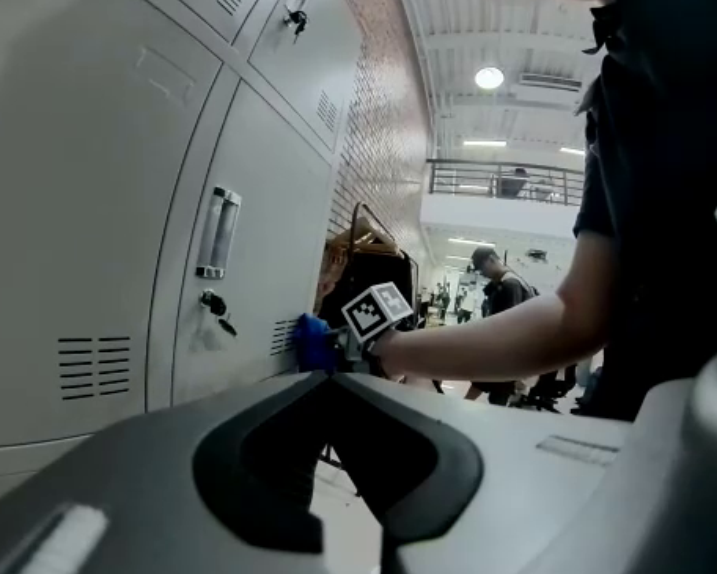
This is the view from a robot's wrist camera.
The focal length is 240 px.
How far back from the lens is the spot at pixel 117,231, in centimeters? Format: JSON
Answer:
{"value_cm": 13.7}
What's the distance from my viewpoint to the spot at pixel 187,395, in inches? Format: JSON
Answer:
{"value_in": 9.3}
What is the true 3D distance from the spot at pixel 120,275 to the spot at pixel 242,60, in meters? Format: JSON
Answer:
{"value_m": 0.290}
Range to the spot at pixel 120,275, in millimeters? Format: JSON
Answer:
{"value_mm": 147}
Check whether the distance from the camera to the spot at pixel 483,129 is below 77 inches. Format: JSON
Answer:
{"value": false}
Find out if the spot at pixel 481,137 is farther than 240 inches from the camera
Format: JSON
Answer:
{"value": false}
